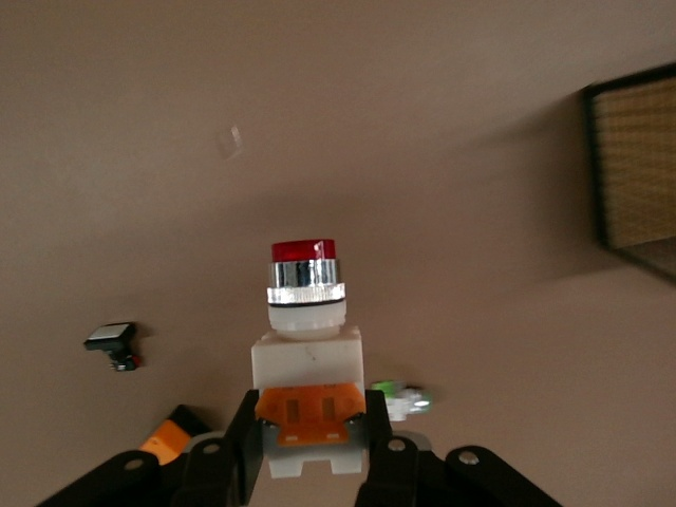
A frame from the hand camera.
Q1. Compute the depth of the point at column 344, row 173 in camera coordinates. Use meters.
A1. It's roughly 0.435 m from the lens.

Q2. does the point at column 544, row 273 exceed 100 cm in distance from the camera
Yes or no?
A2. No

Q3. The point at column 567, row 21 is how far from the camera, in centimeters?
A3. Roughly 37.3 cm from the viewpoint.

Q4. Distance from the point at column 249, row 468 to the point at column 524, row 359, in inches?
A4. The distance is about 16.8 in.

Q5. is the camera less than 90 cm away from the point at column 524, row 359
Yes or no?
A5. Yes

